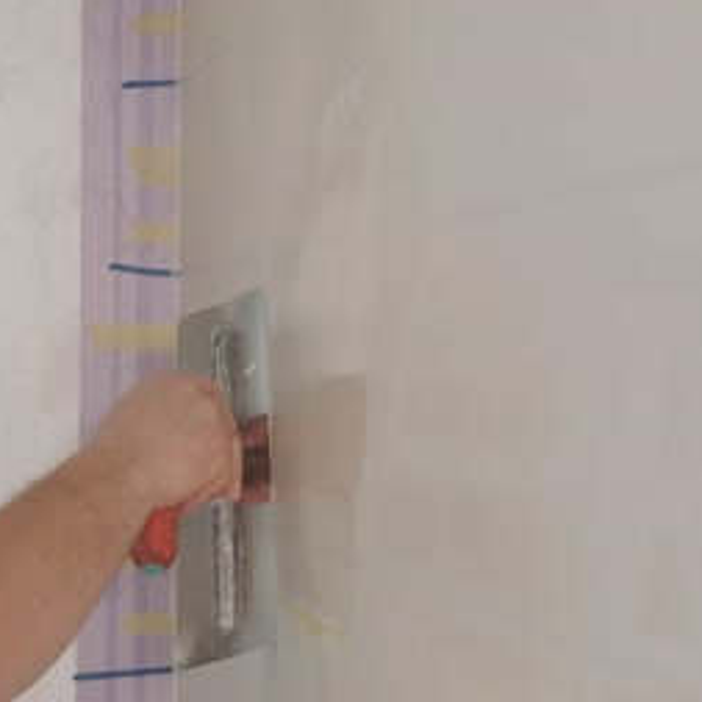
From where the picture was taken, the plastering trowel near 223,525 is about 141 cm away.
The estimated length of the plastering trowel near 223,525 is 27 cm.
